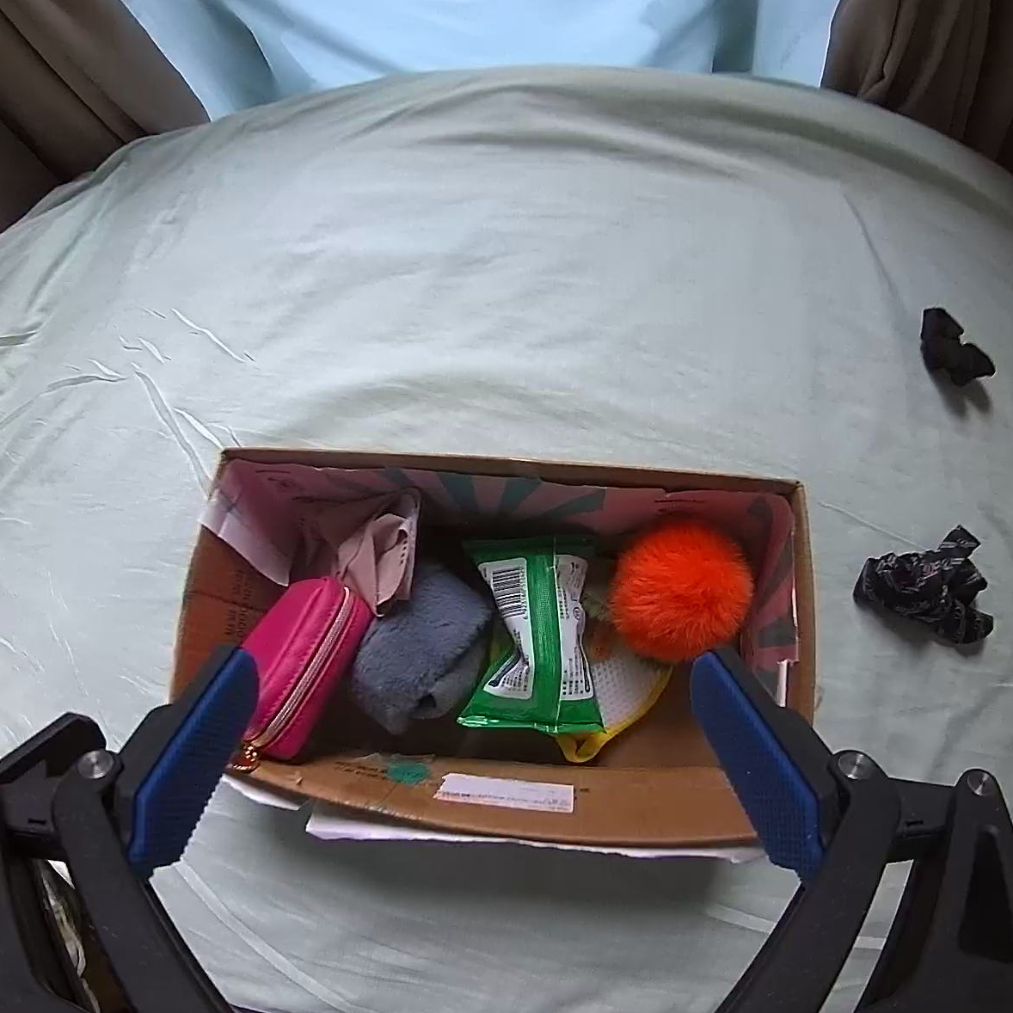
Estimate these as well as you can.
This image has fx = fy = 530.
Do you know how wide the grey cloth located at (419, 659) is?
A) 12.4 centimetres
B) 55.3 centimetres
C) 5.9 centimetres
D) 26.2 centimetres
C)
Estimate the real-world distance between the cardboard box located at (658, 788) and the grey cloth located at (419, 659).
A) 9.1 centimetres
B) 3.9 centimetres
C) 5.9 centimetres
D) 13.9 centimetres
D)
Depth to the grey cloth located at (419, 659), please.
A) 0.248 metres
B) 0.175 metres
A)
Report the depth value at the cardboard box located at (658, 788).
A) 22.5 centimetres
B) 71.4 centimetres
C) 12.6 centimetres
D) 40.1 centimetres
A)
